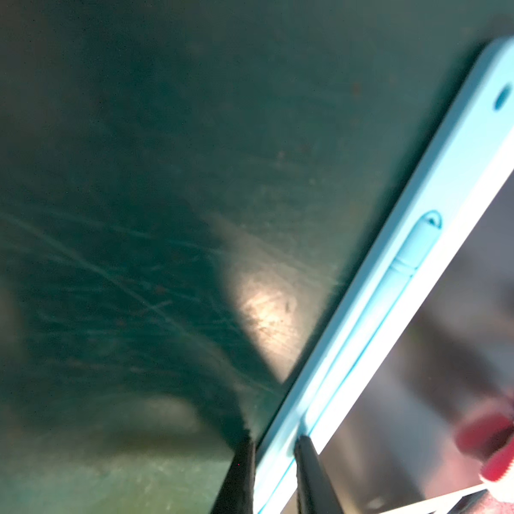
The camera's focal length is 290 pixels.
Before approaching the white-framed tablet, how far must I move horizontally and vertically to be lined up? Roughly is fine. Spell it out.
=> Right: six centimetres; up: seven centimetres
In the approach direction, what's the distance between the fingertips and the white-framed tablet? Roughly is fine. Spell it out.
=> One centimetre
